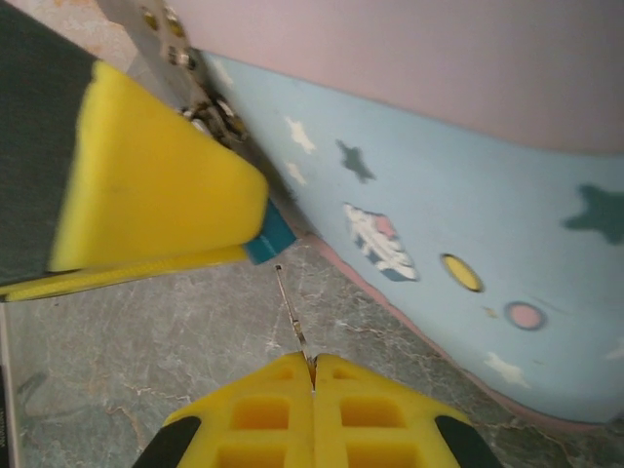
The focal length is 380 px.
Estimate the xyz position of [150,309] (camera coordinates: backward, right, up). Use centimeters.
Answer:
(-25.2, -11.0, -5.2)

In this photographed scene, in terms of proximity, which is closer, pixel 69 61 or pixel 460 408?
pixel 69 61

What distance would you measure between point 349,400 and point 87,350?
28.8 centimetres

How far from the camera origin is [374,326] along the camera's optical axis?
0.147 meters

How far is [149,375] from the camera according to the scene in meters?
0.226

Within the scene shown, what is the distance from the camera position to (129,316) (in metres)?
0.268

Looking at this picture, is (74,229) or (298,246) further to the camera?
(298,246)

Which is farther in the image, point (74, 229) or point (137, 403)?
point (137, 403)

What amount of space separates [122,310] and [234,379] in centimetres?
14.0

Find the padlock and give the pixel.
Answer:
(268,238)

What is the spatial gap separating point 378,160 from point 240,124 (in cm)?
4.2

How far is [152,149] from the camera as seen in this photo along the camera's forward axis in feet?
0.206

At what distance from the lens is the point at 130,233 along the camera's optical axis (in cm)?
6.0

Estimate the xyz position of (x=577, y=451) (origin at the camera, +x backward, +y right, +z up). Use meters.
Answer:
(-0.098, 0.068, -0.057)

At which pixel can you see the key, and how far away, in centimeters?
(290,306), 17.3 centimeters

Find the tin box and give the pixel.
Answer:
(439,244)

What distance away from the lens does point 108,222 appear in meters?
0.058

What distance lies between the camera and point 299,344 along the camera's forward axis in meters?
0.166

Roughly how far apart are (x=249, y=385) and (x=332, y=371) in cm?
1.8

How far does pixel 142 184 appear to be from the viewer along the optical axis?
6.2 centimetres
